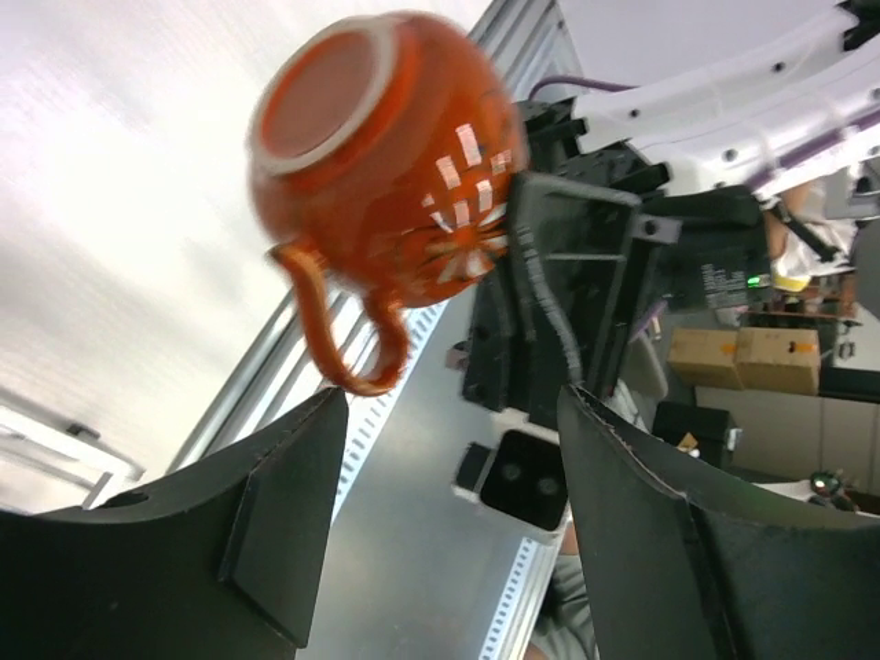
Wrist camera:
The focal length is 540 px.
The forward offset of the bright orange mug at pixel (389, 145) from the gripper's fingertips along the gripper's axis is 3.4 centimeters.
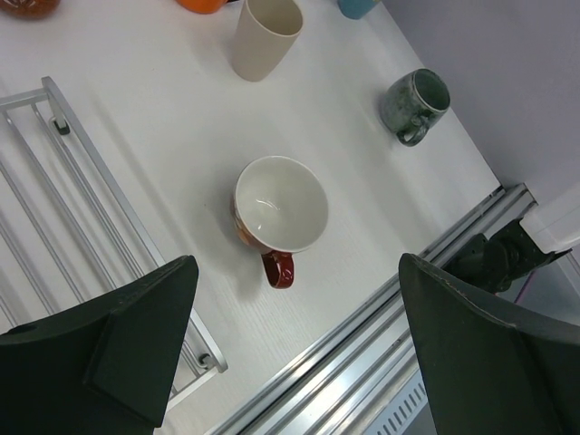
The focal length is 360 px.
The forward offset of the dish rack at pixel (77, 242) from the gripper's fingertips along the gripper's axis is 12.7 centimeters.
